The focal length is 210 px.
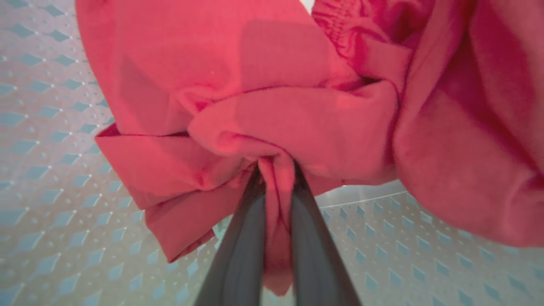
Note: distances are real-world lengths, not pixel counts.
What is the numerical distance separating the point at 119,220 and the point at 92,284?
0.032 meters

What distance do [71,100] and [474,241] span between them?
0.764ft

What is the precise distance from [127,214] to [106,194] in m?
0.017

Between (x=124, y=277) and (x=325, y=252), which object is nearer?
(x=325, y=252)

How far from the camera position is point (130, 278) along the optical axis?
0.344 feet

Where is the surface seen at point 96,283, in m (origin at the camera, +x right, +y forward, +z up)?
(-0.083, 0.092, -0.065)

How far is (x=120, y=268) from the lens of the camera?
10.4cm

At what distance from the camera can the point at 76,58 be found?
9.9cm

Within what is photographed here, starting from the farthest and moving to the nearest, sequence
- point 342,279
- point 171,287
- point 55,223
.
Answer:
point 171,287 → point 55,223 → point 342,279

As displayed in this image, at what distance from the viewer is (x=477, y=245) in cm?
11.4

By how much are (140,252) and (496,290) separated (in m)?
0.189

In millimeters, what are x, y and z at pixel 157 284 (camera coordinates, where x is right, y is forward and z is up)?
(-64, 113, -78)

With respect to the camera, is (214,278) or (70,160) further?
(70,160)

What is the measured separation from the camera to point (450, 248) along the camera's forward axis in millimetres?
119

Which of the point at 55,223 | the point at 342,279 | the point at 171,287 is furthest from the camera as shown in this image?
the point at 171,287

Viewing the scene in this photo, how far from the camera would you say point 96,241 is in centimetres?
10.0

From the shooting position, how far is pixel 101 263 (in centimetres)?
9.8

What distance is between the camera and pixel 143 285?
10.8 cm

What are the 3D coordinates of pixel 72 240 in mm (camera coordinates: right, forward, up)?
(-93, 90, -44)

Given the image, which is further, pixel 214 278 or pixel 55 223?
pixel 55 223

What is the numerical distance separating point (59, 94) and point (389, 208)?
0.694 feet

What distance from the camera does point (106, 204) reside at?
0.359 feet
